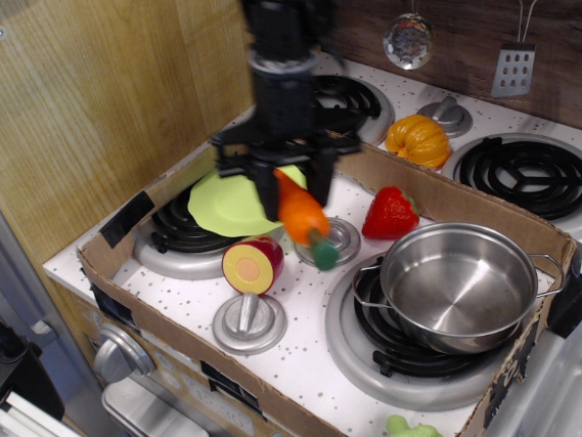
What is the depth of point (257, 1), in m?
0.349
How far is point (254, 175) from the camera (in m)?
0.402
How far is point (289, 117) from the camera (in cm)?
38.6
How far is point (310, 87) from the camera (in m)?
0.379
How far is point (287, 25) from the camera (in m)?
0.347
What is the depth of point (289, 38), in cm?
35.2
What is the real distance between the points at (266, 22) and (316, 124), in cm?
7.5
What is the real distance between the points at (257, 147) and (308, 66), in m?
0.066
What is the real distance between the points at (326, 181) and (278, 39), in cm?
10.3
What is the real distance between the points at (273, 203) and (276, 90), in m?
0.080
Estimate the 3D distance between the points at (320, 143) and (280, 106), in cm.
4.2
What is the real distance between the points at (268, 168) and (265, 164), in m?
0.004
